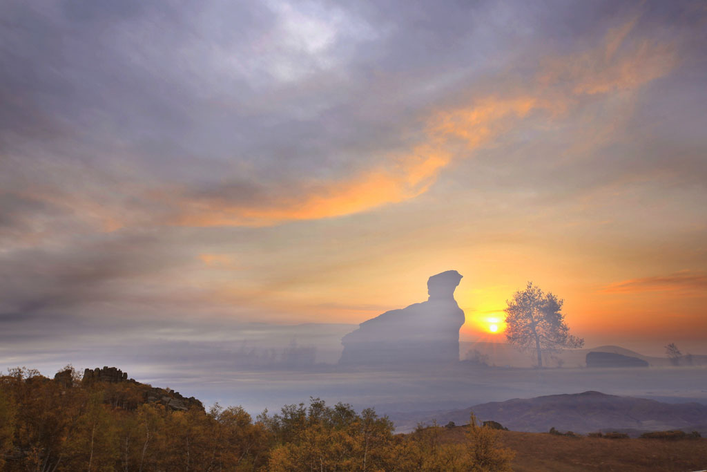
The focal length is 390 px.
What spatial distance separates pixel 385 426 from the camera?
7231 cm

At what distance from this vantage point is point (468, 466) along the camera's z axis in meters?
61.6

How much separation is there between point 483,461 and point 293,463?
30501mm

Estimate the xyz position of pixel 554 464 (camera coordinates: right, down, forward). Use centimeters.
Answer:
(3853, 4377, 7588)

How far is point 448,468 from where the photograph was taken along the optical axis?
57.9 m

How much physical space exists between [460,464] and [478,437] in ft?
23.3

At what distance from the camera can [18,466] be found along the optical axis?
73.3m

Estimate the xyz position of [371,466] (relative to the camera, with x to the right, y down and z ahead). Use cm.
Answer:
(279, 3509, 6028)

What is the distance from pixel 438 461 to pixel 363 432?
496 inches

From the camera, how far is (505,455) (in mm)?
61344

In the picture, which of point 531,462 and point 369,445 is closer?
point 369,445

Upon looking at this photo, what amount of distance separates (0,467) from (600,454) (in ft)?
354

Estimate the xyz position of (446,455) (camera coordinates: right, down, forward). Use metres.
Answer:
(14.46, 34.18, 61.50)

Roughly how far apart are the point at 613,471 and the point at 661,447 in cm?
1791

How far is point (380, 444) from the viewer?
6247cm

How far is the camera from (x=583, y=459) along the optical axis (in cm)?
7744

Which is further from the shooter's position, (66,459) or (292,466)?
(66,459)

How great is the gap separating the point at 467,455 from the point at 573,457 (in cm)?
2985

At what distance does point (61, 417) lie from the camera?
79500mm

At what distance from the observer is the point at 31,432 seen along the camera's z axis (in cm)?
7806
